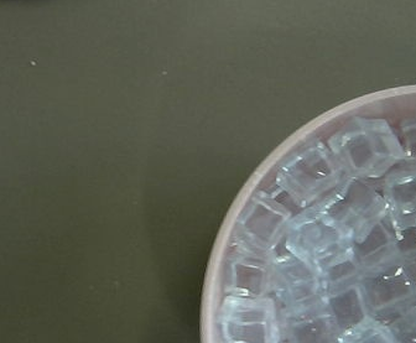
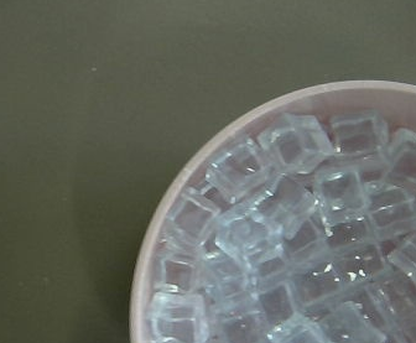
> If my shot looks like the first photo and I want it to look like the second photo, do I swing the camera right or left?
right
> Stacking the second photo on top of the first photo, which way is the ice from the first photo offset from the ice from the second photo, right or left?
right
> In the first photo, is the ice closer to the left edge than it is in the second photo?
no
